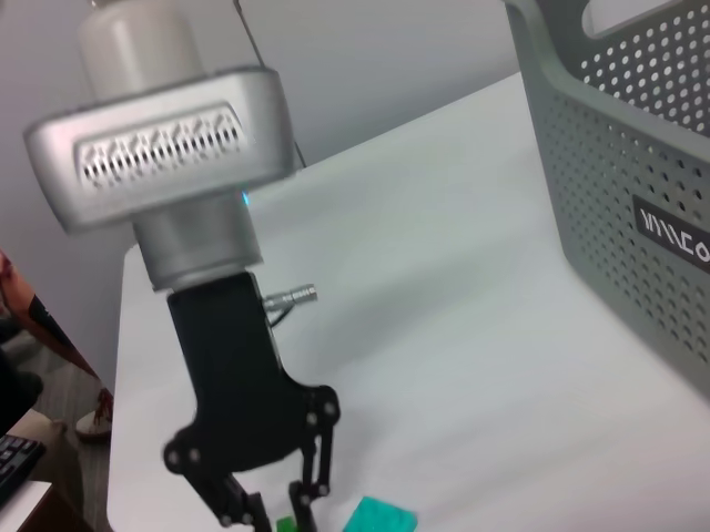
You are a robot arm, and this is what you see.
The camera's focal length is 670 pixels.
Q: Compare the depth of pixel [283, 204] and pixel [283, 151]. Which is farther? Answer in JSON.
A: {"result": "pixel [283, 204]"}
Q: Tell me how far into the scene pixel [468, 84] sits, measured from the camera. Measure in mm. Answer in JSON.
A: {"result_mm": 803}
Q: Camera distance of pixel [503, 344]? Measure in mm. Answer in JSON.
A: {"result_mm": 427}
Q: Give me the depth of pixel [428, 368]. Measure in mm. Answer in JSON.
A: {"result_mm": 432}
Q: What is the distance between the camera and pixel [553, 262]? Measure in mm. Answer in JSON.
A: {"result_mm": 474}
